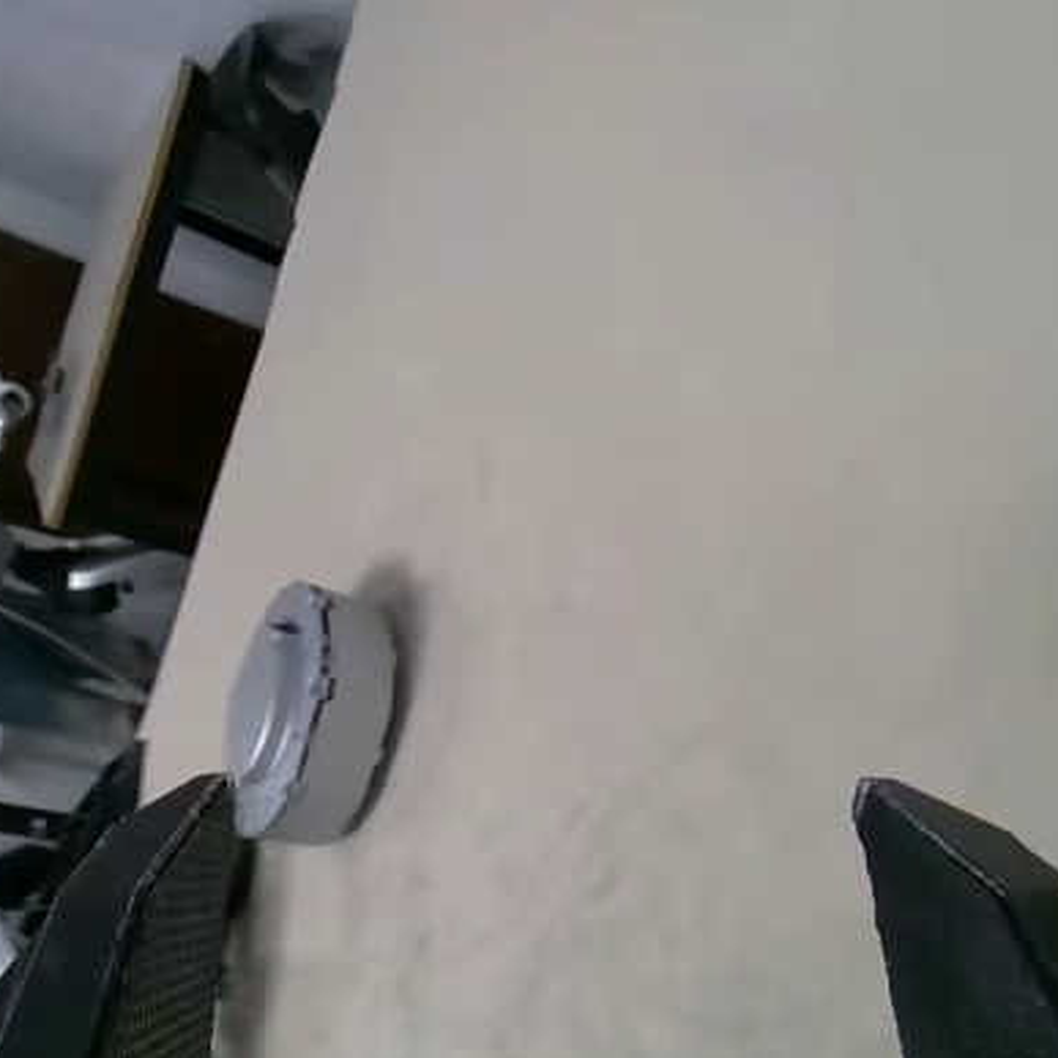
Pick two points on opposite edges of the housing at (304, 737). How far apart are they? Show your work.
Actual size ~ 8.3 cm
Endpoints: (284, 840), (334, 590)
Size in pixels = sqrt((334 - 284)**2 + (840 - 590)**2) = 255 px
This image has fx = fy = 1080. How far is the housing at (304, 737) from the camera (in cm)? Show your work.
Distance from the camera = focal length * actual size / size in pixels = 1080 * 8.3 / 255 = 35.2 cm
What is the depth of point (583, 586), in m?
0.265
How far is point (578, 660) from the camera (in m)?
0.260
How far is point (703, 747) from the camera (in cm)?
20.9
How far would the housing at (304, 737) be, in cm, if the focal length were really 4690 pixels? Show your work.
Distance from the camera = focal length * actual size / size in pixels = 4690 * 8.3 / 255 = 152.7 cm
